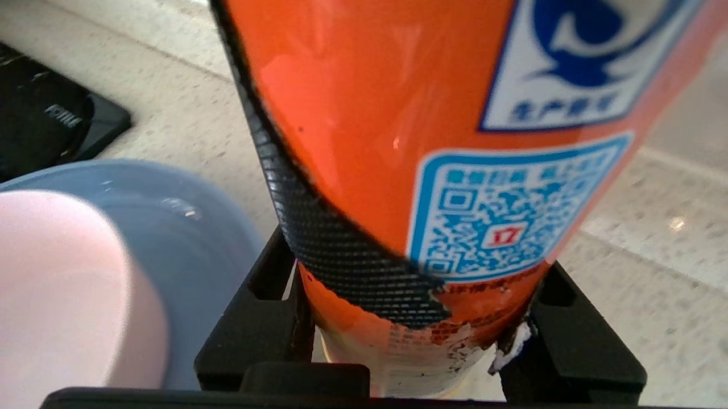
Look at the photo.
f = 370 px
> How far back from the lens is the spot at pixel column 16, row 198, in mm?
136 mm
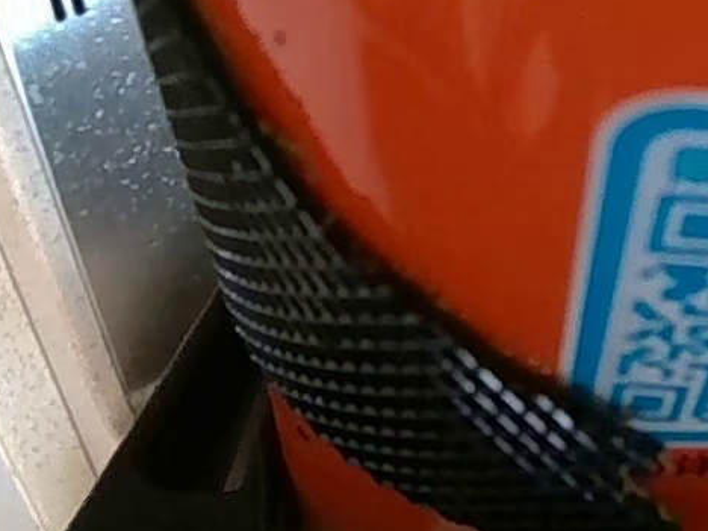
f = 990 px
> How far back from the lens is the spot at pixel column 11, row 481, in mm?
662 mm
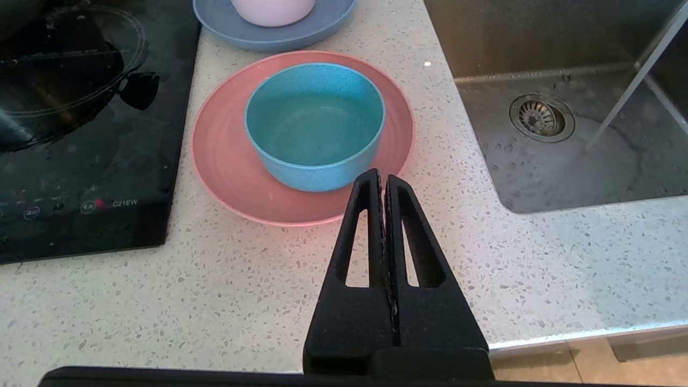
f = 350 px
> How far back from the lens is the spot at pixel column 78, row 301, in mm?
274 mm
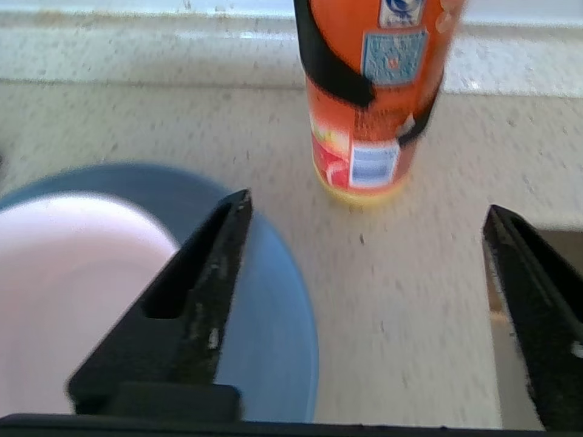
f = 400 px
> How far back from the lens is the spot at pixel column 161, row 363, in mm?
71 mm
